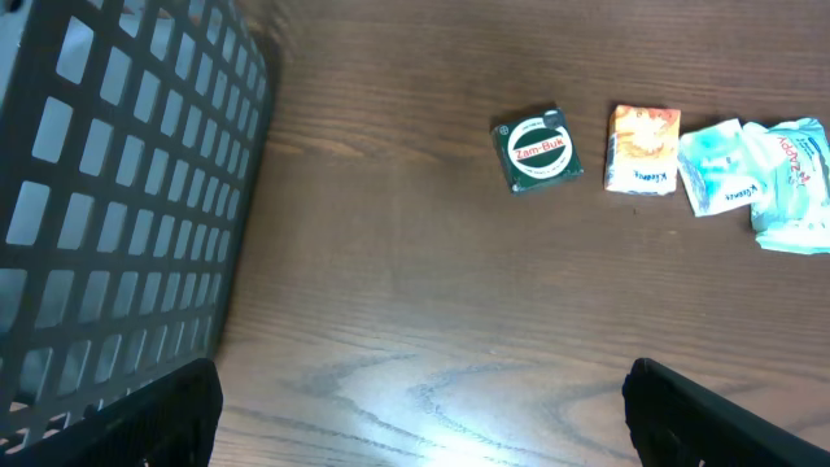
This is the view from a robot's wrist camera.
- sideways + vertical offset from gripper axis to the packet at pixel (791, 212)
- 12.0in to the right, then 2.4in down
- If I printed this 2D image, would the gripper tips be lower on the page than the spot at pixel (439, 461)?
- no
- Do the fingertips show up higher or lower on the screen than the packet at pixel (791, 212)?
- lower
